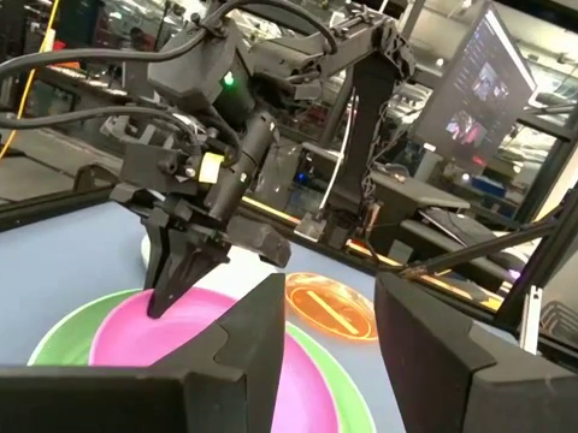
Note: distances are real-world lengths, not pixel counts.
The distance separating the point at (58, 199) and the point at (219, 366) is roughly 55 cm.
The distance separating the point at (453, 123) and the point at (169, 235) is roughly 98 cm.
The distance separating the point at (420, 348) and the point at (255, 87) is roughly 30 cm.
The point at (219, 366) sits 6 cm from the camera.
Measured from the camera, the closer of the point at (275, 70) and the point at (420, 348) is the point at (420, 348).
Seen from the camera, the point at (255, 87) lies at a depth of 34 cm.
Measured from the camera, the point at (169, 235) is 33 cm away.
